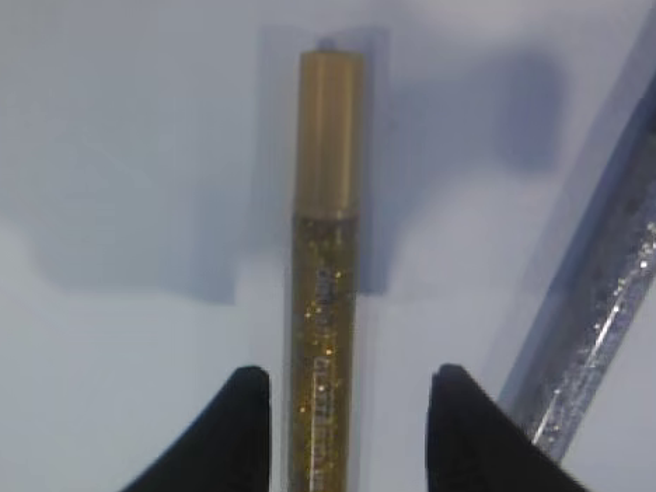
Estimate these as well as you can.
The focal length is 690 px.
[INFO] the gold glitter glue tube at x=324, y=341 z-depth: 147 mm
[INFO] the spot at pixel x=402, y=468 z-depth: 173 mm
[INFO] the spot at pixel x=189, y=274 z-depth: 153 mm
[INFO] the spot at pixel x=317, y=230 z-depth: 140 mm
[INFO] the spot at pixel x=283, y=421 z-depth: 166 mm
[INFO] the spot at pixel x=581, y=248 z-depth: 155 mm
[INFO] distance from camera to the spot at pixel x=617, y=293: 150 mm
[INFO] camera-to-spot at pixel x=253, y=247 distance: 152 mm
